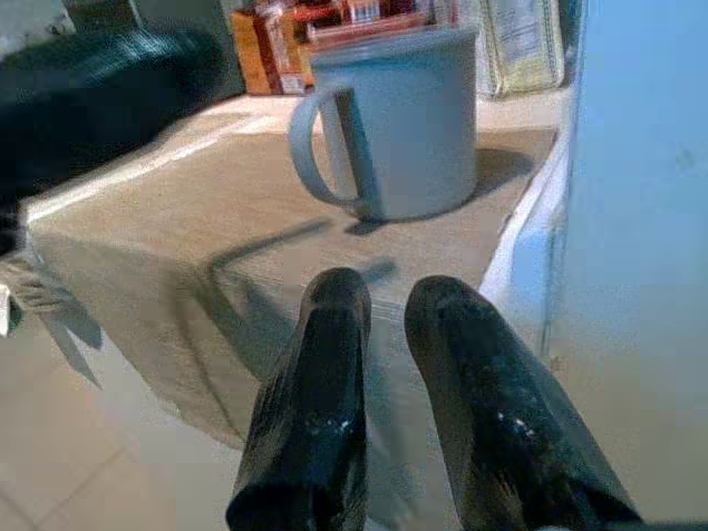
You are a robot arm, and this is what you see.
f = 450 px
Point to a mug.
(394,123)

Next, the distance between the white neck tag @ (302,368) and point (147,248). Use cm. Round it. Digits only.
not in the image

